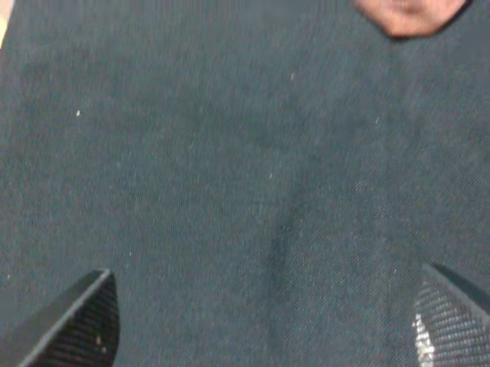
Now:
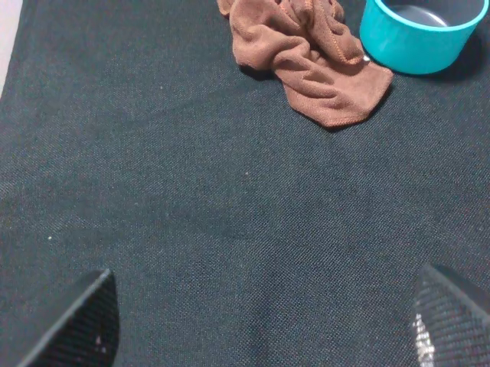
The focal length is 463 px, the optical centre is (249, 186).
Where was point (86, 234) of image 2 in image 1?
[116, 115]
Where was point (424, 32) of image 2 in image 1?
out of view
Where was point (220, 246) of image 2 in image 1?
[252, 151]
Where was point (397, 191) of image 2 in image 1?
[452, 122]
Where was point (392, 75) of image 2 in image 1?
out of view
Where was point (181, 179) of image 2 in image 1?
[221, 70]
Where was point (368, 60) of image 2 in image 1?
out of view
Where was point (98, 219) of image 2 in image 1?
[129, 100]
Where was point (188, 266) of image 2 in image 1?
[217, 166]
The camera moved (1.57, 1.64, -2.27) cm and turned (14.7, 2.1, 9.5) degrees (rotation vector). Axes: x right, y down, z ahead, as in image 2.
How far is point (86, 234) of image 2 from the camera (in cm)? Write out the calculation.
Match in image 1: (116, 115)
Lens distortion: small
Corrected for the turn = (116, 115) rotated by (-14.7, -2.1, -9.5) degrees = (97, 259)
Parallax in y = 259 - 234 = 25 px
Pixels from centre = 259 - 186 = 73 px
Depth = (focal length · move down - pixels from centre · move ahead) / parallax = (463 · 1.64 - 73 · (-2.27)) / 25 = (759.32 - (-165.71)) / 25 = 925.03 / 25 = 37.0 cm
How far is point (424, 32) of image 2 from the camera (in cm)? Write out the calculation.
Match in image 1: out of view, so can't triangulate
Estimated depth ≈ 41.8 cm
